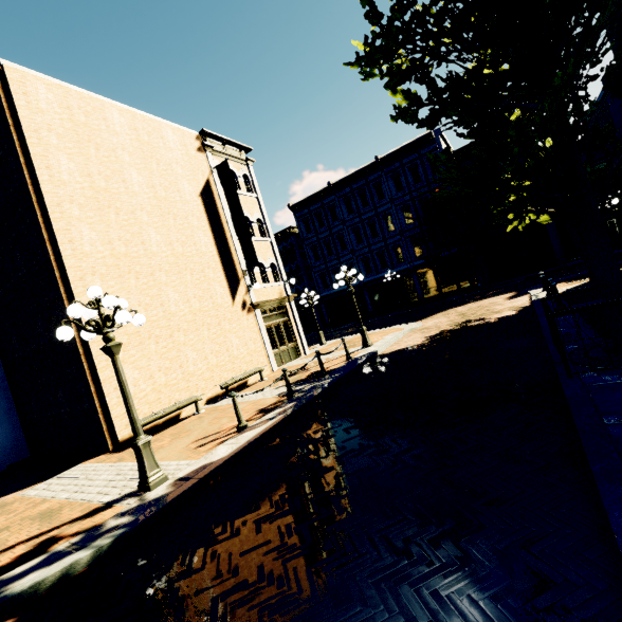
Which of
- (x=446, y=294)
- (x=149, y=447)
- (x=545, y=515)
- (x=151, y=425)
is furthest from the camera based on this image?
(x=446, y=294)

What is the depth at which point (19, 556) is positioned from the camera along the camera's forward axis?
195 inches

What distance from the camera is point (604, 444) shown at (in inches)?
130

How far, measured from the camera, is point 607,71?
11.2 metres

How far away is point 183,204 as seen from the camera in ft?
46.7

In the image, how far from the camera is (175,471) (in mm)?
6443

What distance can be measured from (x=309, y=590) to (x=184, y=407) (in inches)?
367

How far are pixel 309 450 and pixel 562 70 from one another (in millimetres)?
14443

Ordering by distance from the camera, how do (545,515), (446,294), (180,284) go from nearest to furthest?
(545,515) → (180,284) → (446,294)

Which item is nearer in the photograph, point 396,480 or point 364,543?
point 364,543

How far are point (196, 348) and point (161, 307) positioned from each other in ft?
6.53

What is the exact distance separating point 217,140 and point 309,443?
16.2m

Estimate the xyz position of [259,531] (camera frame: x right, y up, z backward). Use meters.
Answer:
(-0.60, -2.57, -3.93)

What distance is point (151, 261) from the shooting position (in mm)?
12346

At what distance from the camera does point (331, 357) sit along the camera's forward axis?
15.0 meters

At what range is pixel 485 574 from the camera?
2.50 metres

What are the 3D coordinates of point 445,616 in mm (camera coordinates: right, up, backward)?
(923, -2089, -2289)

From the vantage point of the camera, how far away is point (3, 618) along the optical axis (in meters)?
3.82

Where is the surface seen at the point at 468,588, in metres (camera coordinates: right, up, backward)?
(1.14, -2.02, -2.43)

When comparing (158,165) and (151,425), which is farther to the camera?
(158,165)

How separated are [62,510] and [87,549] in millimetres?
2548

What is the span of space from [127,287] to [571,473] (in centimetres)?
1209

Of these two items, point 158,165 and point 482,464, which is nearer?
point 482,464
